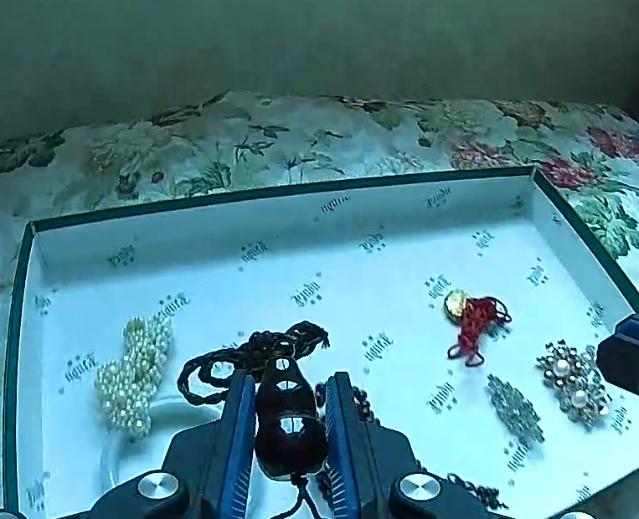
Pixel x=472, y=228 — depth, in inches? Format: JSON Answer: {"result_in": 13.4}
Does pixel x=466, y=326 appear deeper in the image than pixel x=409, y=112? Format: JSON Answer: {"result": false}
what depth is pixel x=503, y=260 at
Give it in inches. Format: JSON Answer: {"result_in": 12.7}
